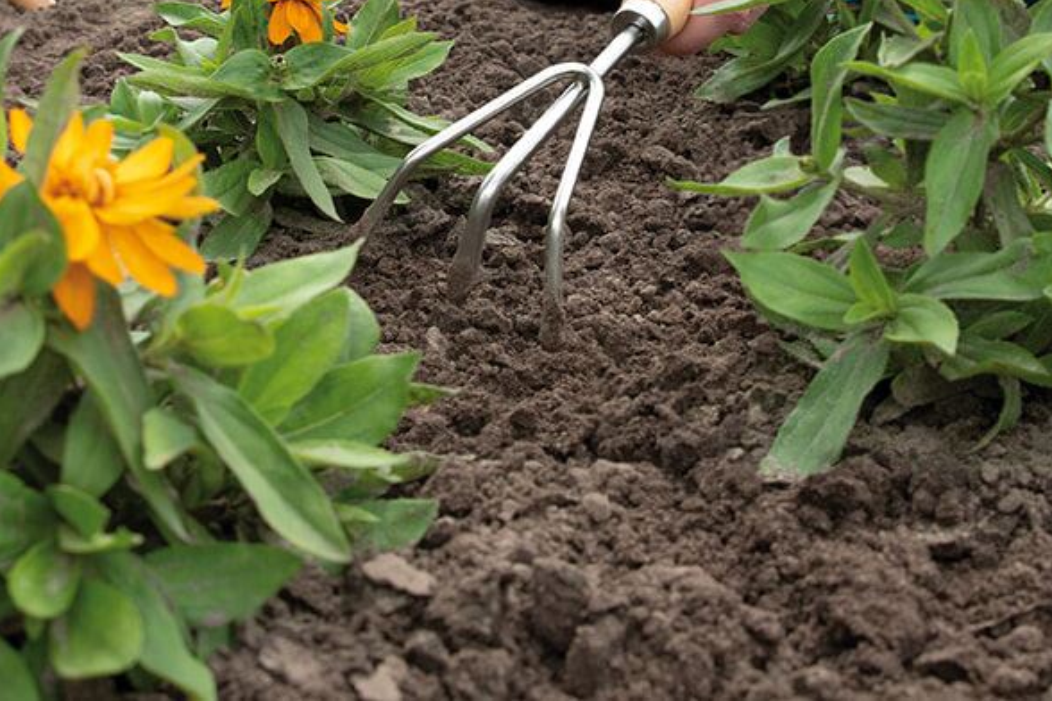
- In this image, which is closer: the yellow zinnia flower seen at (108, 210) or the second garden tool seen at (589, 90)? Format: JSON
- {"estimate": "yellow zinnia flower"}
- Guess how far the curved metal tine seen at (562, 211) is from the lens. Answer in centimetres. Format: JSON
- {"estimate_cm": 78.3}
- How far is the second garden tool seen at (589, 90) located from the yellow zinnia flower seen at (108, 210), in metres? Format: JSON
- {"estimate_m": 0.252}
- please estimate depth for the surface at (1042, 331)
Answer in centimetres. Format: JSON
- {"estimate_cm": 74.6}
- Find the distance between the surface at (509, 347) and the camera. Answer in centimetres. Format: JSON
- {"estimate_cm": 81.0}
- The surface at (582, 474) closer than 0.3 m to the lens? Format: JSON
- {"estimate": false}
